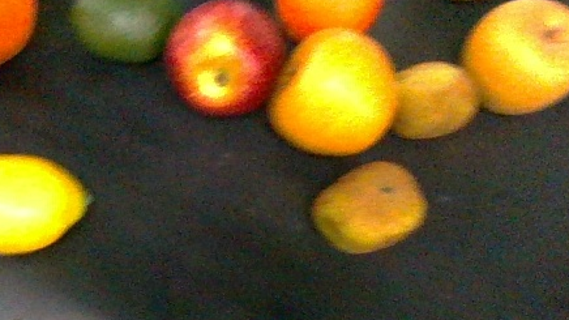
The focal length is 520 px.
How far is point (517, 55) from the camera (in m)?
0.351
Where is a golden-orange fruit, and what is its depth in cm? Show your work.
Location: (529, 52)
Edges: (504, 4), (556, 102)
Apparent size = sqrt((556 - 504)**2 + (102 - 4)**2) = 111 px
Physical size ~ 7.8 cm
Depth = focal length * physical size / apparent size = 520 * 7.8 / 111 = 36.5 cm
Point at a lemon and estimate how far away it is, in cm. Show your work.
Location: (7, 204)
Edges: (12, 154), (12, 254)
Apparent size = 254 - 154 = 100 px
Physical size ~ 6.1 cm
Depth = focal length * physical size / apparent size = 520 * 6.1 / 100 = 31.7 cm
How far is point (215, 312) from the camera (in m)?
0.323
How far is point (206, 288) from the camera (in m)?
0.329
